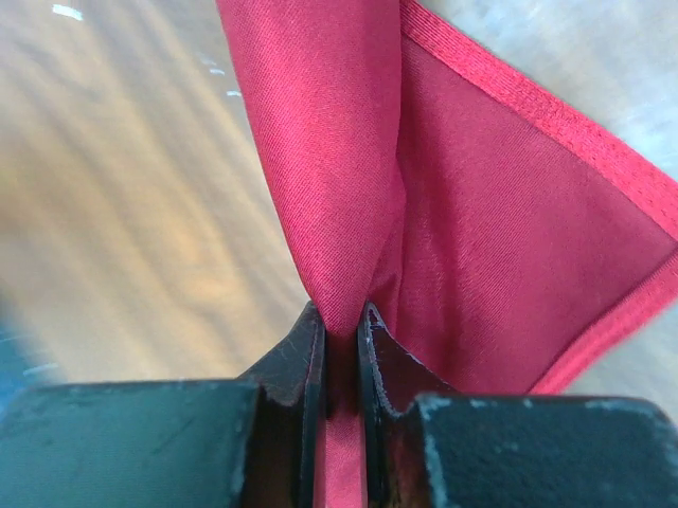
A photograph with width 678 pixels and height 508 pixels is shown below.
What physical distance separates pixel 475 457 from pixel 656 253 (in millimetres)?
114

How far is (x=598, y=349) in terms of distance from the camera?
4.99 inches

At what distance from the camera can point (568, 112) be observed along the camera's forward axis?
11.1 centimetres

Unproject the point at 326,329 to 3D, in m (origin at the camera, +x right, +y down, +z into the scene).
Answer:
(-0.005, 0.018, 0.110)

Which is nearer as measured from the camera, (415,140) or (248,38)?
(248,38)

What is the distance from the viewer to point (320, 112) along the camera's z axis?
0.321 ft

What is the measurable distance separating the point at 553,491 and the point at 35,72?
0.788ft

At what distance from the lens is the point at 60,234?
214 mm

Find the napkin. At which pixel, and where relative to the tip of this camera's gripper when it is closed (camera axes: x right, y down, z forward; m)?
[466,212], offset (0.038, -0.033, -0.022)

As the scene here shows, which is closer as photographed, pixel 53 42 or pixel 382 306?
pixel 382 306

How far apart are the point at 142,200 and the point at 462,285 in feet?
0.465

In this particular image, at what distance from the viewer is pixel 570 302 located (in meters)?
0.126

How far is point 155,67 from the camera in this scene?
15.9cm

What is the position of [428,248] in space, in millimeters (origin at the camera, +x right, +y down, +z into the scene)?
(26, -4, 136)

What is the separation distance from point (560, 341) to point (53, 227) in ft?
0.785

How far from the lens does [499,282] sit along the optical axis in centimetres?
13.0

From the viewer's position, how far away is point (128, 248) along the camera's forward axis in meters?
0.197

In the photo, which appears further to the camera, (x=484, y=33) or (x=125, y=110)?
(x=125, y=110)
